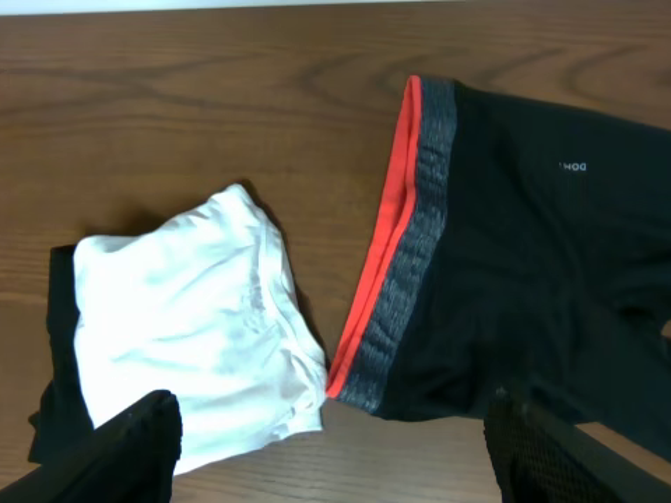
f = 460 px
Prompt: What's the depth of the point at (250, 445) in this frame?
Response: Close to 398 mm.

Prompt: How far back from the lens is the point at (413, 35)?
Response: Roughly 515 mm.

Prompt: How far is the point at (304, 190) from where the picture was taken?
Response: Close to 485 mm.

